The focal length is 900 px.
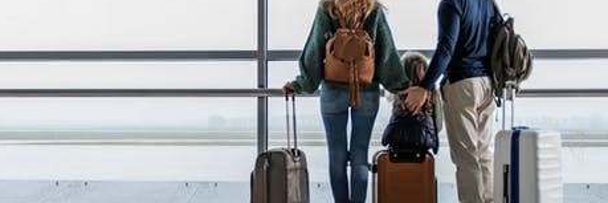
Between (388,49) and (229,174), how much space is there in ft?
5.41

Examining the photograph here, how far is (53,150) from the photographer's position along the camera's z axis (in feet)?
19.0

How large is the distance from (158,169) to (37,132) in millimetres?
9758

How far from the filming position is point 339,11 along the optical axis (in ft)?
14.0

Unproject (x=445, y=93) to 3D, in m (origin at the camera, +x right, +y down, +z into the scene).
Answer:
(0.69, -0.04, 4.38)

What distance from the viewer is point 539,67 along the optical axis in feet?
16.9

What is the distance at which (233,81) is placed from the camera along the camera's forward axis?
5.22m

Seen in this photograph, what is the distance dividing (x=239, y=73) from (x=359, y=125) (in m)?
1.16

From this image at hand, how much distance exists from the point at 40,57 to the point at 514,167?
279 cm

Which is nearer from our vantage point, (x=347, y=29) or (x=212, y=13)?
(x=347, y=29)

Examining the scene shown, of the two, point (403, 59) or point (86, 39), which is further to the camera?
point (86, 39)

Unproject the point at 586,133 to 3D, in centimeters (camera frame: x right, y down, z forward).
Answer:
(172, 19, 553)

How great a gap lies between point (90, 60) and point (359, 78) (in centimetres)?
184

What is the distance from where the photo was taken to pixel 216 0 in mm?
5414

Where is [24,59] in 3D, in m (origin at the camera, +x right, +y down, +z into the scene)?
(-1.64, -0.25, 5.25)

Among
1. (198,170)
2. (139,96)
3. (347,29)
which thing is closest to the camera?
(347,29)

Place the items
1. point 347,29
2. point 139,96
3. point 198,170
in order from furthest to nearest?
point 198,170 → point 139,96 → point 347,29

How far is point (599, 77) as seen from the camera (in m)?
5.18

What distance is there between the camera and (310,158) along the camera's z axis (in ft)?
19.3

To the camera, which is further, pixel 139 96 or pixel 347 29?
pixel 139 96

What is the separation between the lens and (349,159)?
439 cm

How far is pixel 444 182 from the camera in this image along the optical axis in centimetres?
550

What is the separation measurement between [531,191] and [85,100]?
2767 mm
